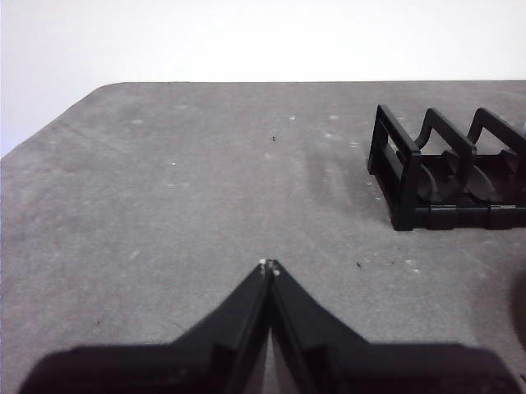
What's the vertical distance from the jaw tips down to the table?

The tips are 4.5 inches up.

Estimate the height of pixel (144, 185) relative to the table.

Its height is 0.0 inches.

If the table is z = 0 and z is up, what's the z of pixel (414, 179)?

It's 1.9 inches up.

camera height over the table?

It's 8.3 inches up.

